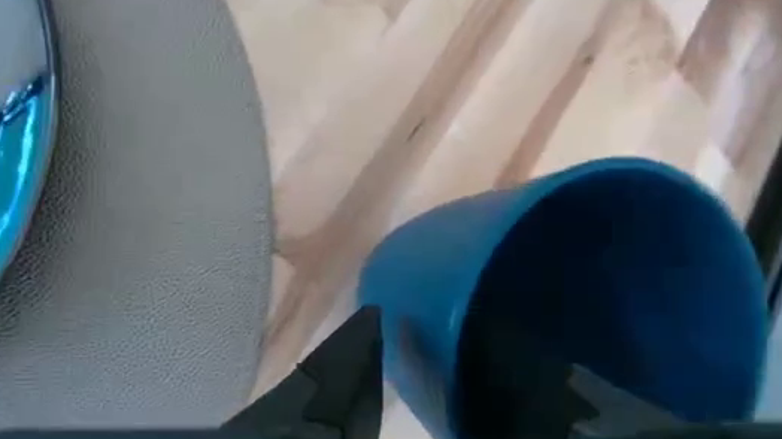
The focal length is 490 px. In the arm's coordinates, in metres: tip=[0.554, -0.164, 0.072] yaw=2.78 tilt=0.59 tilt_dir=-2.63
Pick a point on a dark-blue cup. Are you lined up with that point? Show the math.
Dark-blue cup: at (587, 266)
Where the gripper would land: (417, 331)
Error right in the picture ≈ 0.065 m
Error up in the picture ≈ 0.016 m
Picture right, in the arm's axes = (cos(yaw), sin(yaw)) = (cos(2.78), sin(2.78)) = (-0.935, 0.354)
Picture up, in the arm's axes = (-sin(yaw), cos(yaw)) = (-0.354, -0.935)
Move = error right × picture right + error up × picture up = 0.065 × (-0.935, 0.354) + 0.016 × (-0.354, -0.935) = (-0.066, 0.008) m
Target = tip + move = (0.554, -0.164) + (-0.066, 0.008) = (0.488, -0.156) m
Length of the move = √((-0.066)² + 0.008²) = 0.066 m
Lined up (within 0.02 m)? 0.066 ≥ 0.02, so no
